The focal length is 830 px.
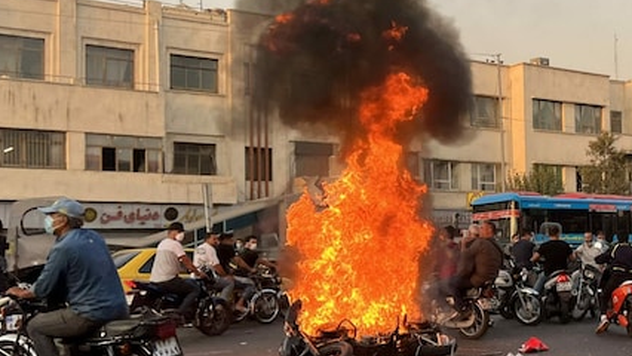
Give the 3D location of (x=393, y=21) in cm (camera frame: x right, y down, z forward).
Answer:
(98, -198, 1041)

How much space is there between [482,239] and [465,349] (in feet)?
6.41

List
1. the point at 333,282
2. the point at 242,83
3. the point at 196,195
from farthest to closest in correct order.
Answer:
the point at 196,195 → the point at 242,83 → the point at 333,282

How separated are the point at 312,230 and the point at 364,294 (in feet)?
3.02

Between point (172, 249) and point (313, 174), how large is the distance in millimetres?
2497

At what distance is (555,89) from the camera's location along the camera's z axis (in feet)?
141

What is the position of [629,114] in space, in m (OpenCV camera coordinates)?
(17.86, -3.59, 46.20)

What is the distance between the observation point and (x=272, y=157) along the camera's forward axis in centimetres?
3405

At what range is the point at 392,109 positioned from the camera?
991cm

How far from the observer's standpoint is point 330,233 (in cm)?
918

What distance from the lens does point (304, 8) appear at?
34.9ft

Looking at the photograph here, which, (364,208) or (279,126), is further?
(279,126)

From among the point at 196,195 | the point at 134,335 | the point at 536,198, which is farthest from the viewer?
the point at 196,195

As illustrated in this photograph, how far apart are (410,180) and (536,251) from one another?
5.26m

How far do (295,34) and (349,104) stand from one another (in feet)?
4.47

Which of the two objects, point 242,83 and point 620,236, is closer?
point 242,83

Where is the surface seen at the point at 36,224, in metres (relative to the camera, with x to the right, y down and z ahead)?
(-4.52, 0.76, 13.75)

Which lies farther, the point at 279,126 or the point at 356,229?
the point at 279,126

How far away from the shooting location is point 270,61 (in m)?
11.4

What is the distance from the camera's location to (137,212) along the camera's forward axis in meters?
31.5

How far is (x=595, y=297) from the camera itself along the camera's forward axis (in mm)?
13999

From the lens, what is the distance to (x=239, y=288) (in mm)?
14634

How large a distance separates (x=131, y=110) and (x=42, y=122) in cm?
324
